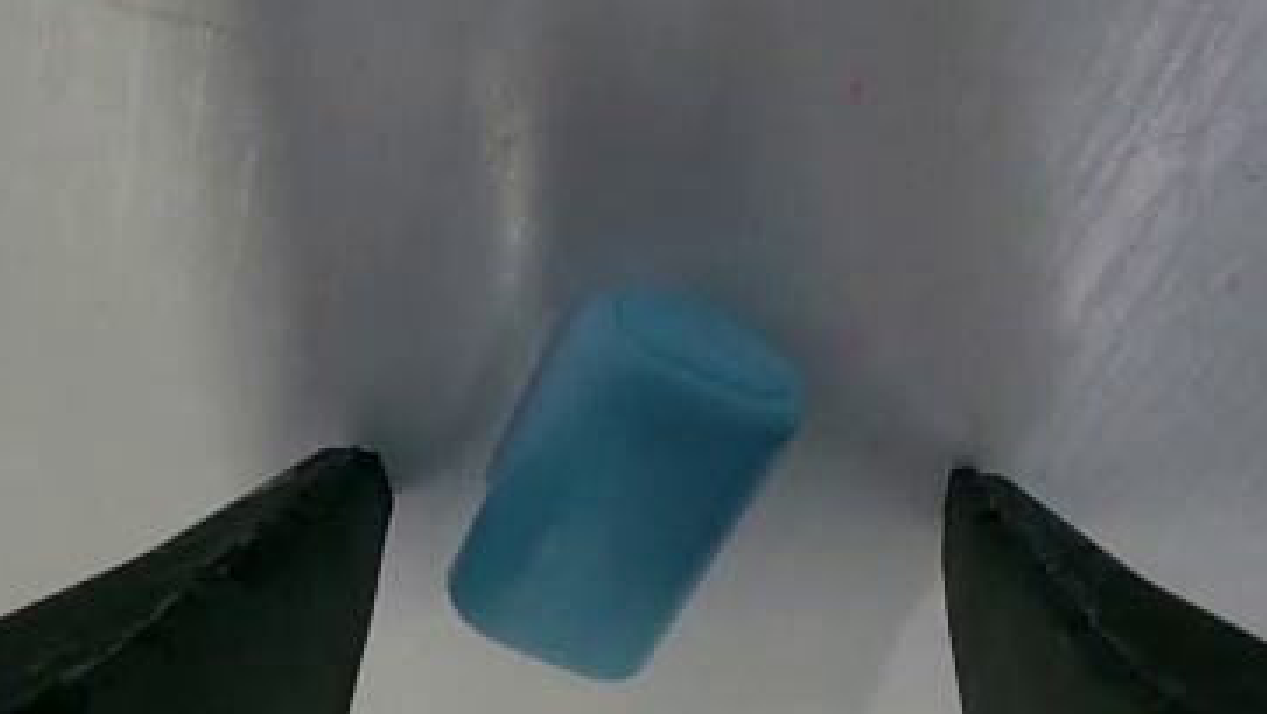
The small blue block @ (652, 425) width, in m?
Roughly 0.024 m.
What does the small blue block @ (652, 425) measure lengthwise, in m?
I'd put the small blue block @ (652, 425) at 0.040 m.
